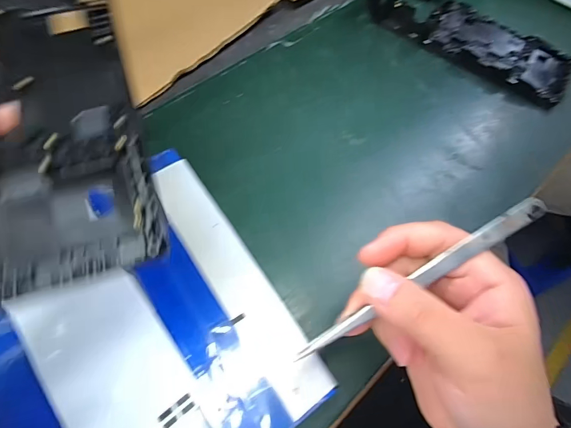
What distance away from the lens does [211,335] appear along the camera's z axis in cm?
23.5

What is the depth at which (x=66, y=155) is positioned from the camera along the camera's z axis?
0.139 metres

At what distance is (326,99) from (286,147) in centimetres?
6.2

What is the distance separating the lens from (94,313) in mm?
239

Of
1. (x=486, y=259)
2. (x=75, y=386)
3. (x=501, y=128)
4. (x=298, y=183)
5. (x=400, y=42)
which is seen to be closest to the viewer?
(x=486, y=259)

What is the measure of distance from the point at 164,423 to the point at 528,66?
0.424 meters

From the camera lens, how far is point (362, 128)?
0.308 meters

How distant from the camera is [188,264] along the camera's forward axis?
25.2cm

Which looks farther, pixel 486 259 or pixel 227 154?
pixel 227 154

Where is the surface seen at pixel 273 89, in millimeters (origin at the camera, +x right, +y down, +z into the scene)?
(-10, -112, 323)

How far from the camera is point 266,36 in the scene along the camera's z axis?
34.8cm

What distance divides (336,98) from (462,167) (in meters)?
0.124

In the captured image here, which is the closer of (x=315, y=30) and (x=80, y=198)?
(x=80, y=198)

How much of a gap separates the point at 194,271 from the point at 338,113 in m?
0.176

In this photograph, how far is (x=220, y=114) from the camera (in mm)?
308

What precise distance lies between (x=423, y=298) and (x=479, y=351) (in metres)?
0.027

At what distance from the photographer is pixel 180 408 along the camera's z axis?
0.218 metres

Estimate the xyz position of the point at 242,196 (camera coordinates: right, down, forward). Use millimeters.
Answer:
(-32, -14, 279)

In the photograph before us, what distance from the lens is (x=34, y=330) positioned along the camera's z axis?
23.3 centimetres

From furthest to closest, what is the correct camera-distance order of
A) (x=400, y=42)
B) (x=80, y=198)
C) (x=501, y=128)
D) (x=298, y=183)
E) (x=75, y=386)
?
(x=400, y=42) > (x=501, y=128) > (x=298, y=183) > (x=75, y=386) > (x=80, y=198)

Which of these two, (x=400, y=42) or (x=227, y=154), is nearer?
(x=227, y=154)

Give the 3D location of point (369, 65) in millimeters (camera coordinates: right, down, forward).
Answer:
(82, -144, 340)

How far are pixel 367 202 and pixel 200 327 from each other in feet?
0.494
